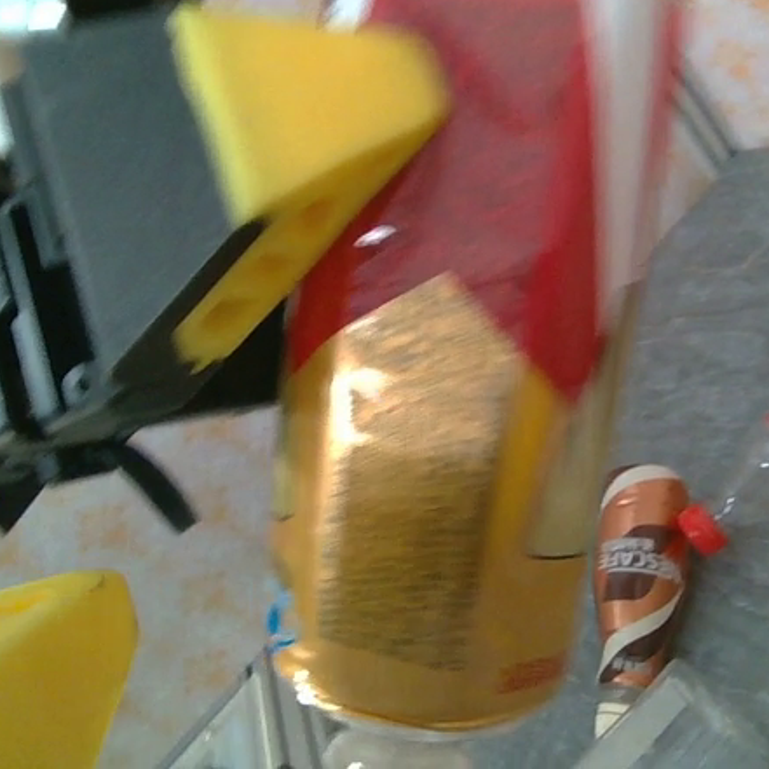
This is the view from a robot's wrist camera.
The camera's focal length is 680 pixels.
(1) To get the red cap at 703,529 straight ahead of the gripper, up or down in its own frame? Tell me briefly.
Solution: Go down.
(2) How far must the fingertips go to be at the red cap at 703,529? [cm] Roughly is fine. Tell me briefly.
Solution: About 35 centimetres.
